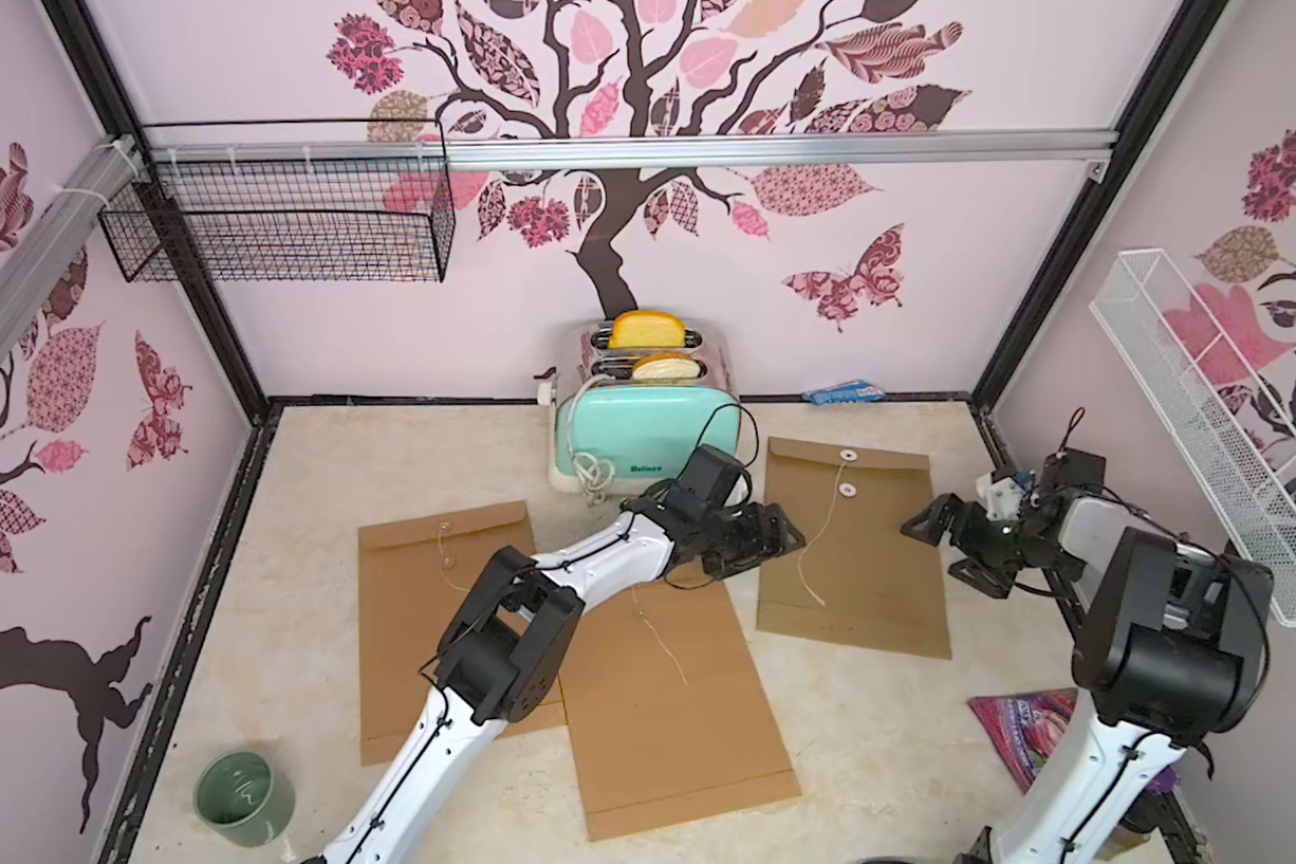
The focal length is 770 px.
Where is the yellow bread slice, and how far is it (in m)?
(631, 330), 1.044 m
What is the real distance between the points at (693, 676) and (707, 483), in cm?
24.6
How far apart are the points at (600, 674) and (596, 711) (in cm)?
4.5
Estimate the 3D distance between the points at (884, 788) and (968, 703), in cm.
15.4
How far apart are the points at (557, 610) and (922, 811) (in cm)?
51.2
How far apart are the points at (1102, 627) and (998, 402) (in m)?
0.790
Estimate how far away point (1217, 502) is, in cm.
77.0
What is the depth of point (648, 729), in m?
0.897
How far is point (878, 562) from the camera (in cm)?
104.0
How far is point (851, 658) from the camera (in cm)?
96.3
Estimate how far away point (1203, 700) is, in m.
0.531
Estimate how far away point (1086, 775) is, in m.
0.581
